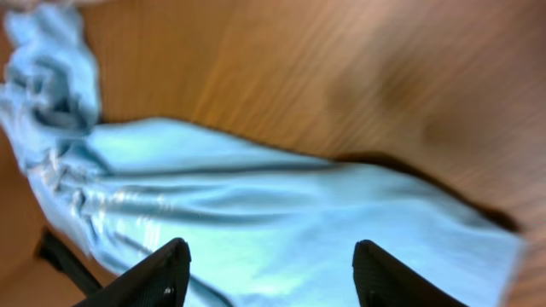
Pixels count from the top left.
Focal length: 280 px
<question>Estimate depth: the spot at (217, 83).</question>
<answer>0.188 m.</answer>
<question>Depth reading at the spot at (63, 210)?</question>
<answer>0.544 m.</answer>
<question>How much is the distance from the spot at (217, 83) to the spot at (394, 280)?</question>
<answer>0.159 m.</answer>
